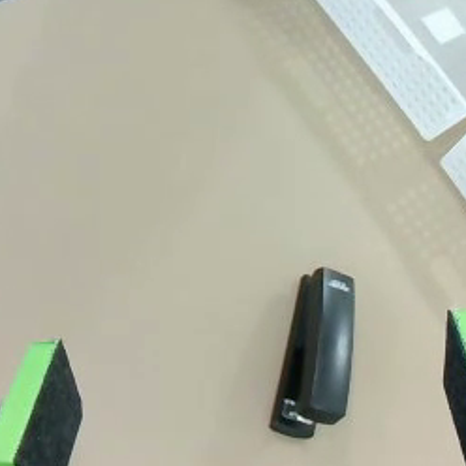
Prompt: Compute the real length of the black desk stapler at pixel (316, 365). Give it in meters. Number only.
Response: 0.120

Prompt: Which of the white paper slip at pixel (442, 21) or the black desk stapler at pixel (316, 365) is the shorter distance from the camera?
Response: black desk stapler

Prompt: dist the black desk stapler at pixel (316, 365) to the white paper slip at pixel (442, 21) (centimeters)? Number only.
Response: 43.4

